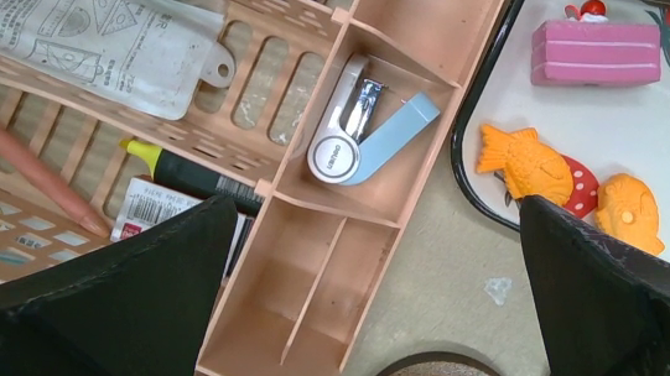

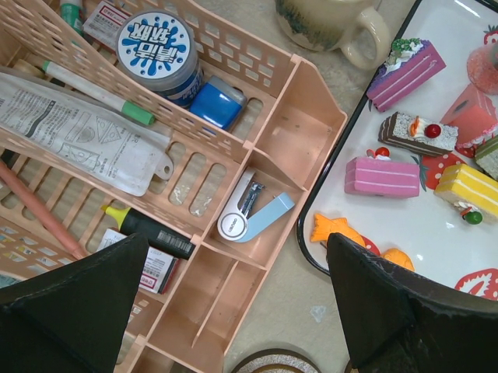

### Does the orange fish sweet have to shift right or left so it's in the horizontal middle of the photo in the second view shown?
Left

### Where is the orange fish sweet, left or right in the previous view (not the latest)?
Right

